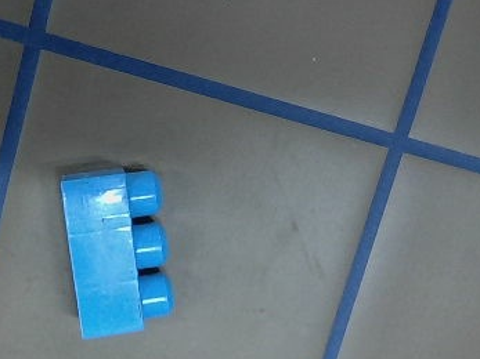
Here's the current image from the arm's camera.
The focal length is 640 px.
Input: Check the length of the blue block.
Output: approximately 3.8 in
